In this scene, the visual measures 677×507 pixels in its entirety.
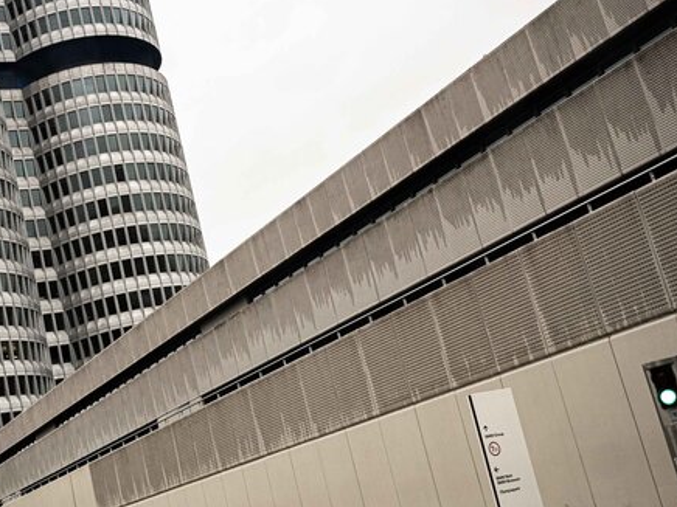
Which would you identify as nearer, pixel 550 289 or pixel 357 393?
pixel 550 289

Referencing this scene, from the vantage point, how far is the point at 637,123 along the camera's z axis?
16.5 meters

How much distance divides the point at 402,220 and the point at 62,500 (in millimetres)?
28875

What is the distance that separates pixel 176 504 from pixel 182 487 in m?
0.96

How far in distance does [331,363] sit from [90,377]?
82.1 feet

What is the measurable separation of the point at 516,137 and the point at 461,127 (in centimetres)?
188

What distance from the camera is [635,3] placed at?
55.5ft

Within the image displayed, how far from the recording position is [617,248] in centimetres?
1615

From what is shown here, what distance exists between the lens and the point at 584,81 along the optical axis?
18.4 m

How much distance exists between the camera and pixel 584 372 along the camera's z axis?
16547 mm

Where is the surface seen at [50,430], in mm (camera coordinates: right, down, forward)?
(-16053, 9891, 55178)

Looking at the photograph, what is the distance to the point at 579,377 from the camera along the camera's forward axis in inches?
655

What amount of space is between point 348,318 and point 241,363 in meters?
6.33

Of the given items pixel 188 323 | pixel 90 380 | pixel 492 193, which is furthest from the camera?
pixel 90 380

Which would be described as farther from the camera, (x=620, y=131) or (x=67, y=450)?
(x=67, y=450)

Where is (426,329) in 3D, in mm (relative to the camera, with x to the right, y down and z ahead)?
(1709, 1524, 20633)

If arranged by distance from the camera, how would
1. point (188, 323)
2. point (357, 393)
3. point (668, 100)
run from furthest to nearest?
point (188, 323), point (357, 393), point (668, 100)

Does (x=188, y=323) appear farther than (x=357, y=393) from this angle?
Yes

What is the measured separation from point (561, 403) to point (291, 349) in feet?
35.2

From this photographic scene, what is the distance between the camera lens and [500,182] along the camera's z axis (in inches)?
754

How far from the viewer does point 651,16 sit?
1686cm

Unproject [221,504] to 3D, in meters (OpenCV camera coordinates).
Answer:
(-3.43, 7.35, 29.38)

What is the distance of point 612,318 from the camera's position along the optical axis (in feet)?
53.1
